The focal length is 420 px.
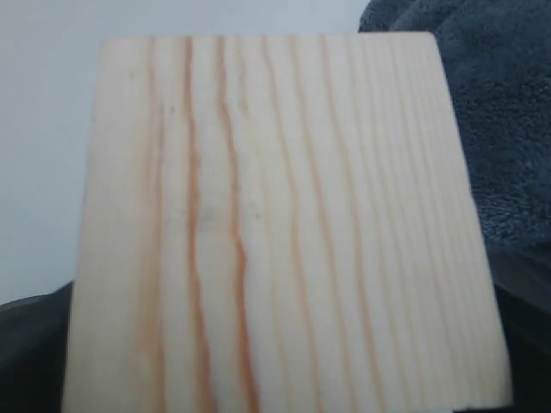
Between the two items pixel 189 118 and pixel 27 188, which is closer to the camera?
pixel 189 118

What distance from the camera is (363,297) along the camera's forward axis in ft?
0.223

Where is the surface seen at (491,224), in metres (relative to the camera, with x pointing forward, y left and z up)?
(0.171, -0.087, -0.015)

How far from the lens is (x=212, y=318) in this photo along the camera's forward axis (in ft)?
0.215

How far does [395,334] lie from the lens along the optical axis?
66mm

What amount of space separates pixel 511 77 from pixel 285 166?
0.147m

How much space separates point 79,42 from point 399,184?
11.05 inches

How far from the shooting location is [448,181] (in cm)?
7.5

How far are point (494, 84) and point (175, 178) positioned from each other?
16.2cm

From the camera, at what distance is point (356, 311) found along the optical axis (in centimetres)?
6.7

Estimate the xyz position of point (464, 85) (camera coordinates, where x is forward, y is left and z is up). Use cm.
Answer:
(19.4, -8.6, 4.6)

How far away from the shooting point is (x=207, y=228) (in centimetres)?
7.0

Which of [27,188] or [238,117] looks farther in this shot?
[27,188]

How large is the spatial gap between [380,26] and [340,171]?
178 millimetres

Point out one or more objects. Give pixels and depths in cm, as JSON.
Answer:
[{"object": "cube", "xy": [275, 232], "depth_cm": 7.0}]

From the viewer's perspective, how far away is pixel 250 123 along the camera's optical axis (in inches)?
2.94

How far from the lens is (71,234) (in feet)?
0.862

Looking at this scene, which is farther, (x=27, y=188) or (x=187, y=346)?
(x=27, y=188)
